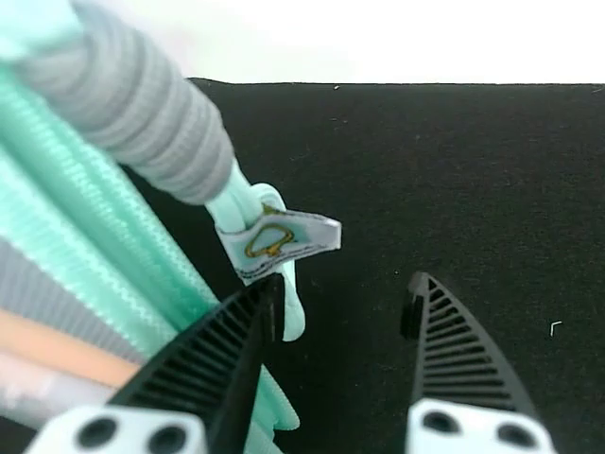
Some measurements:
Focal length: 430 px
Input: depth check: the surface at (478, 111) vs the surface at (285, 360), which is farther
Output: The surface at (478, 111) is further.
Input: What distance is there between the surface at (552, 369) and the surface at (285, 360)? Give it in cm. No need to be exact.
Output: I'd say 12 centimeters.
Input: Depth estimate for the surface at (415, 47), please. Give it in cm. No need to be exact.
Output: 28 centimeters.
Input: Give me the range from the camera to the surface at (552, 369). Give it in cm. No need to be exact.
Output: About 18 centimeters from the camera.
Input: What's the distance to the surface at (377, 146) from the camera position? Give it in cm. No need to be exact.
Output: It's about 26 centimeters away.
